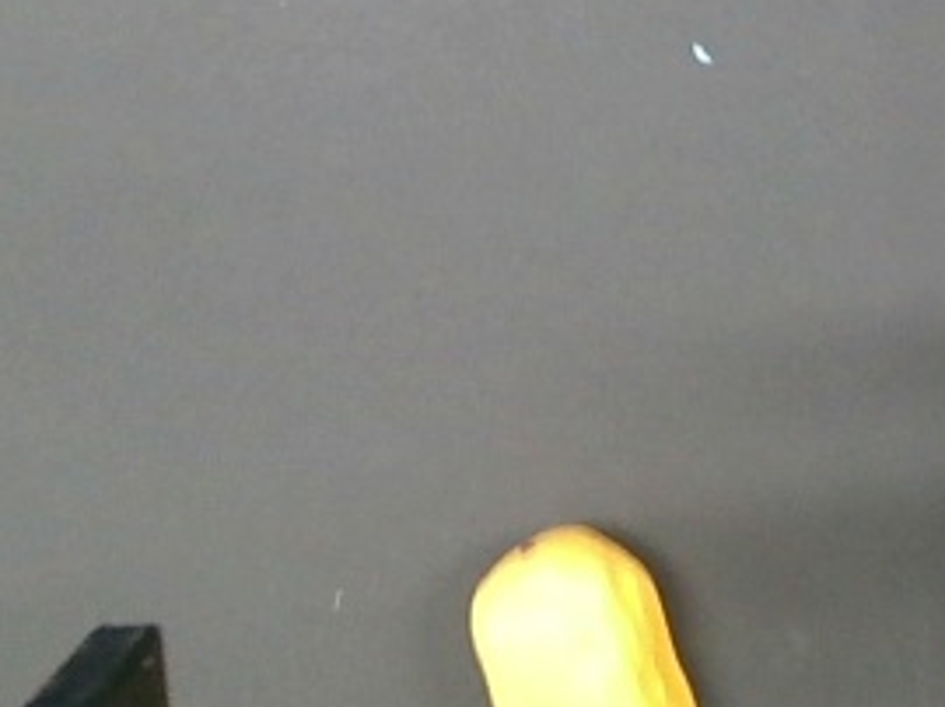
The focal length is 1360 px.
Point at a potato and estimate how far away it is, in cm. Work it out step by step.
Position in the image: (593, 698)
Edge pixels: (496, 704), (672, 645)
Size in the image = √((672 − 496)² + (704 − 645)²) = 186 px
Real size ≈ 5.9 cm
Depth = focal length × real size / size in the image = 1360 × 5.9 / 186 = 43.1 cm
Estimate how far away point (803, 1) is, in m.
0.441
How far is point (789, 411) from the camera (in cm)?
45.8
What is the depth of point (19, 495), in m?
0.469
